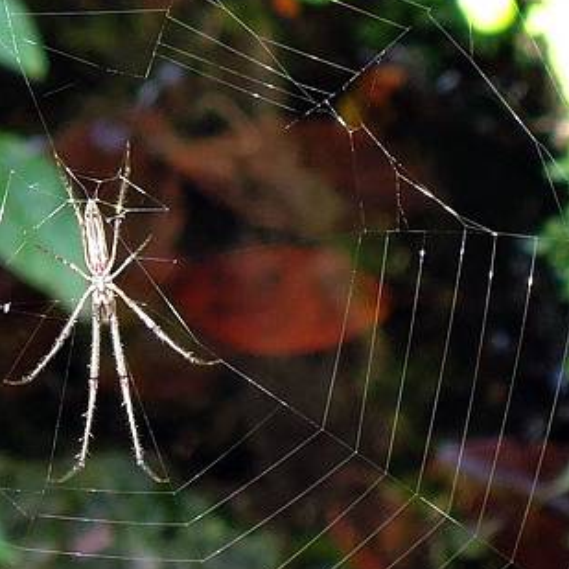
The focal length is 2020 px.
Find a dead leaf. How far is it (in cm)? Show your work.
Pixel: (278, 299)
Endpoints: (172, 295), (389, 304)
Span in pixels = √((389 − 172)² + (304 − 295)²) = 217 px
Physical span ≈ 5.0 cm
Distance from the camera = focal length × physical span / span in pixels = 2020 × 5.0 / 217 = 46.5 cm
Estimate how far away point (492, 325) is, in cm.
46.9
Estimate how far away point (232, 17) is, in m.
0.458
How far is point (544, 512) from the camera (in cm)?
45.8
